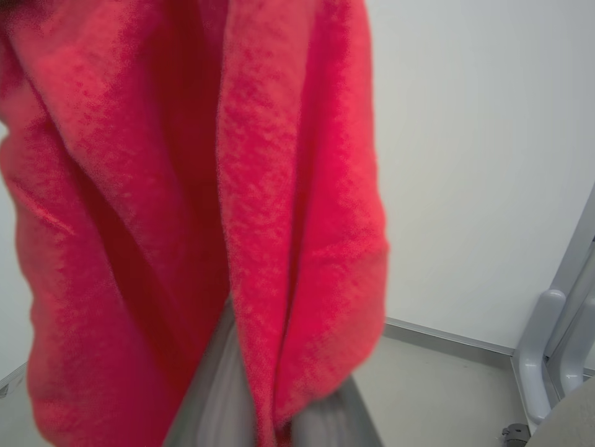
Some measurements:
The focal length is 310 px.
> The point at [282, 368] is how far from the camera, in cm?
6.1 centimeters
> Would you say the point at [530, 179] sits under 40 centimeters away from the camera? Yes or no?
no
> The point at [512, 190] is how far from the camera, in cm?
52.7 centimeters
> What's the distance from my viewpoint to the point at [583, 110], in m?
0.455 meters
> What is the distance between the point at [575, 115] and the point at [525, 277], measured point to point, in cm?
27.5 centimeters
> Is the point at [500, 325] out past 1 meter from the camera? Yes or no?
no
